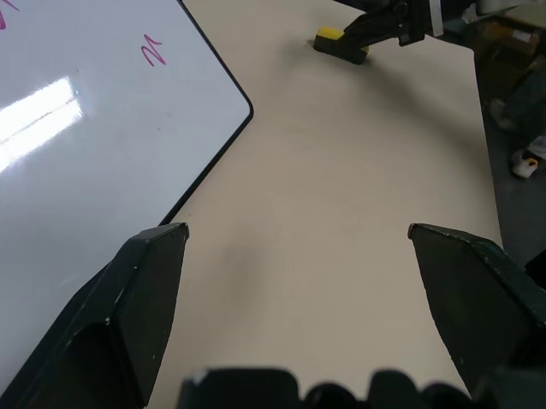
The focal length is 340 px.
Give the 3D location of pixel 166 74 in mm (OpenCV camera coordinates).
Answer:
(-71, -87, 226)

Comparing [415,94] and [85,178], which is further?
[415,94]

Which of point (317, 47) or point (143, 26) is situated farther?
point (317, 47)

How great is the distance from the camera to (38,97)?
0.518 ft

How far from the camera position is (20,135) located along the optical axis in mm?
149

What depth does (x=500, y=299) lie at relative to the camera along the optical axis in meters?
0.064

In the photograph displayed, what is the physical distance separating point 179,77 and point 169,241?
0.182 meters

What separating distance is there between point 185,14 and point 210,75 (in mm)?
49

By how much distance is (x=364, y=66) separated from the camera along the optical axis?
420mm

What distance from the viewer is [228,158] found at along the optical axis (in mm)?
261

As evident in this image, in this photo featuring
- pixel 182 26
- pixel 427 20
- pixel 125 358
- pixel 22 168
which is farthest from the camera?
pixel 427 20

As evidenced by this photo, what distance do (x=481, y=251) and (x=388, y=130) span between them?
0.979 feet

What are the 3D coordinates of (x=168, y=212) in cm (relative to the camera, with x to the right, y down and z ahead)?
(-6.2, 0.5, 20.1)

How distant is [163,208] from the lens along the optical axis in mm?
200

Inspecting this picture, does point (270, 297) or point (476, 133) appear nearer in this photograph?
point (270, 297)

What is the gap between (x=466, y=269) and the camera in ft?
0.245

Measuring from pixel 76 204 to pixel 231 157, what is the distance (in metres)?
0.124

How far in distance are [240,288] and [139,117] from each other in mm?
117

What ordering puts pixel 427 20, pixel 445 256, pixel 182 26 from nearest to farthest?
pixel 445 256 → pixel 182 26 → pixel 427 20

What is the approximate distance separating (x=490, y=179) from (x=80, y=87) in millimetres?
364

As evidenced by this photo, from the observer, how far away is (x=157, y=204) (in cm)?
19.7

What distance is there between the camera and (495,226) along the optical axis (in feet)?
0.978

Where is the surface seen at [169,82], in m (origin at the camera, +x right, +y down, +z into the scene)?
(-0.069, -0.082, 0.226)
